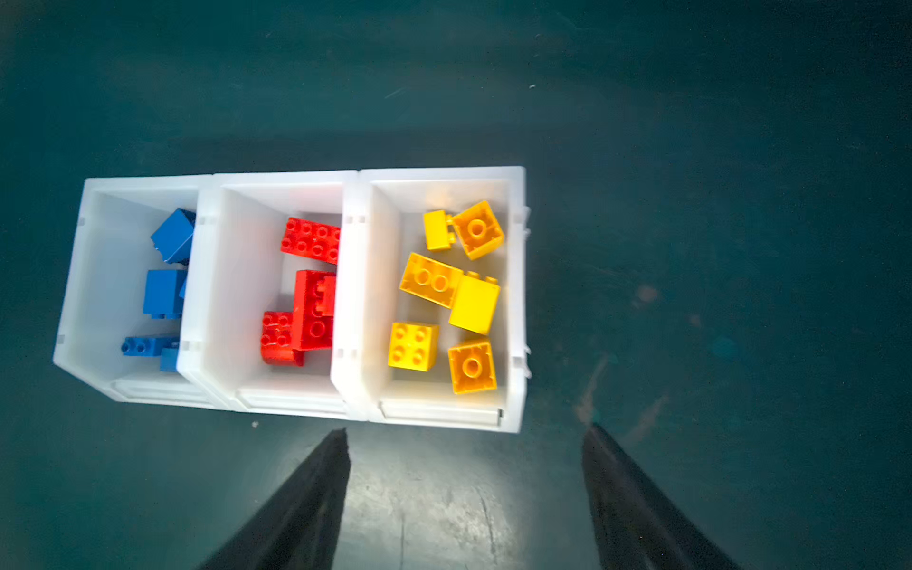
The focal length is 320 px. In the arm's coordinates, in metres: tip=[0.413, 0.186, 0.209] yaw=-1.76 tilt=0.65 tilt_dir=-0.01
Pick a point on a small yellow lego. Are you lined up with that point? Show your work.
Small yellow lego: pixel (473, 375)
Spot straight below the gripper: (479, 375)
Offset right in the image: about -0.005 m
Offset up in the image: about 0.001 m
Image right, in the arm's axes = (cos(yaw), sin(yaw)) = (cos(-1.76), sin(-1.76)) = (-0.188, -0.982)
Image up, in the arm's axes = (-sin(yaw), cos(yaw)) = (0.982, -0.188)
Move = offset right * image right + offset up * image up = -0.005 * (-0.188, -0.982) + 0.001 * (0.982, -0.188) = (0.002, 0.005) m
Goal = tip + move = (0.413, 0.186) + (0.002, 0.005) = (0.415, 0.191) m
Length of the move = sqrt(0.002^2 + 0.005^2) = 0.005 m
Lined up (within 0.02 m)? 0.005 < 0.02, so yes
